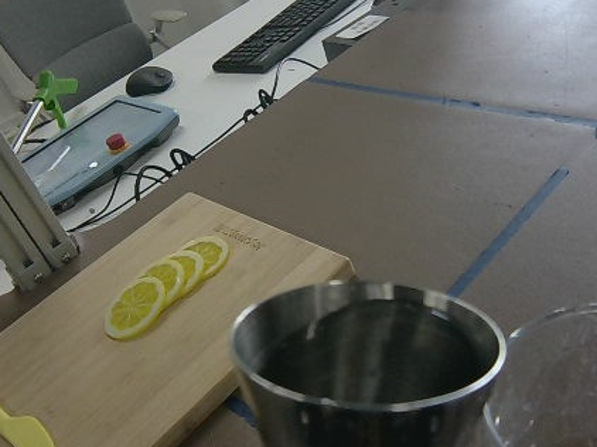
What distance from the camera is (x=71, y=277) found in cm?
64.3

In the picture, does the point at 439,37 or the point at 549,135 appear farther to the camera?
the point at 439,37

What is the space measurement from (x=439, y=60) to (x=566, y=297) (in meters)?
0.424

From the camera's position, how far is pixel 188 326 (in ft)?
1.704

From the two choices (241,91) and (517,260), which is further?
(241,91)

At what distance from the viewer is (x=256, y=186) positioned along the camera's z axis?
2.262 ft

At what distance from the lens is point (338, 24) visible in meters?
1.247

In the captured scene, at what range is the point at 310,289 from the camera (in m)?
0.209

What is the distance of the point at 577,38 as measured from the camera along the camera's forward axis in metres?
0.722

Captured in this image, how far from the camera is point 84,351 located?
0.536 meters

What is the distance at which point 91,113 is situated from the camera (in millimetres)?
1212

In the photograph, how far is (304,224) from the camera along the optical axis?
60.7cm

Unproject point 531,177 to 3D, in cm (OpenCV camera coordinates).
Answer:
(19.8, -3.9, 55.7)

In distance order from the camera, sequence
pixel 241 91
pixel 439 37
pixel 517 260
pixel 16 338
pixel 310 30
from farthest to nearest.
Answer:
pixel 310 30
pixel 241 91
pixel 439 37
pixel 16 338
pixel 517 260

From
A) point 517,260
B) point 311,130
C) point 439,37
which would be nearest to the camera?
point 517,260

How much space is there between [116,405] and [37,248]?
0.239 m

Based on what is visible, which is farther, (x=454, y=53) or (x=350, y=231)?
(x=454, y=53)

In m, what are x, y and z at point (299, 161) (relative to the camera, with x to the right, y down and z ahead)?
(0.001, -0.066, 0.699)

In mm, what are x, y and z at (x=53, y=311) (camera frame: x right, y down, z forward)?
(-220, 79, 594)

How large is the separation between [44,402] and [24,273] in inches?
7.29

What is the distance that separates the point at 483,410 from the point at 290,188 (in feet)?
1.648

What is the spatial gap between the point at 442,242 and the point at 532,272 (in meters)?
0.080

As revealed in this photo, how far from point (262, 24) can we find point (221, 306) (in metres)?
1.035
